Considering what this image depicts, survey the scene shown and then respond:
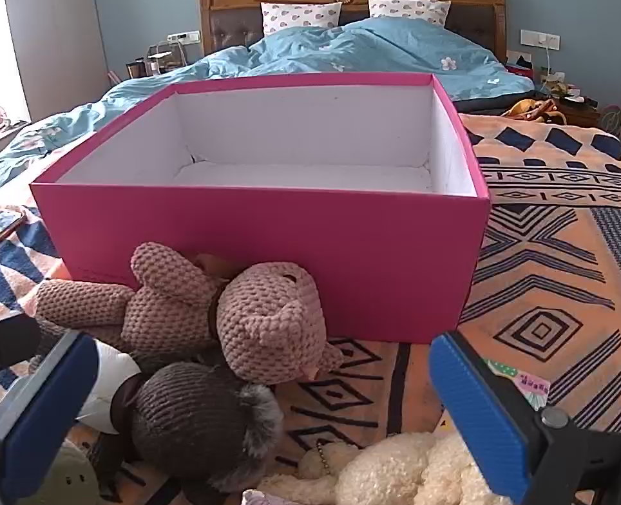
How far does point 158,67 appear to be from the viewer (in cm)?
221.7

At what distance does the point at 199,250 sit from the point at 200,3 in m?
2.441

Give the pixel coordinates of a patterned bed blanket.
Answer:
(600,308)

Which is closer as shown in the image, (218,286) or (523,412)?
(523,412)

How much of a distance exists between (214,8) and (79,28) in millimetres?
1060

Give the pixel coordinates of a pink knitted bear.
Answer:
(214,315)

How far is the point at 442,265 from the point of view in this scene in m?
0.199

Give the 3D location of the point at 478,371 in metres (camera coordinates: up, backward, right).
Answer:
(-0.031, -0.091, 0.043)

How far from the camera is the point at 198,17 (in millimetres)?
2135

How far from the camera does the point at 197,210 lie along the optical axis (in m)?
0.205

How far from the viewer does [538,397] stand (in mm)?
172

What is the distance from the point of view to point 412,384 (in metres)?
0.219

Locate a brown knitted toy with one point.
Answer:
(201,424)

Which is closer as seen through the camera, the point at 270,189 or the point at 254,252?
the point at 270,189

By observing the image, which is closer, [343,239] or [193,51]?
[343,239]

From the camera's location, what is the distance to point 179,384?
0.531ft

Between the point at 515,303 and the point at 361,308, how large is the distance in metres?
0.123

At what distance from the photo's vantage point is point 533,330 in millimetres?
235

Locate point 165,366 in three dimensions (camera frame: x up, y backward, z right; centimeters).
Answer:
(-6.1, -19.2, -7.4)

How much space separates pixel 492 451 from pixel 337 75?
367 millimetres
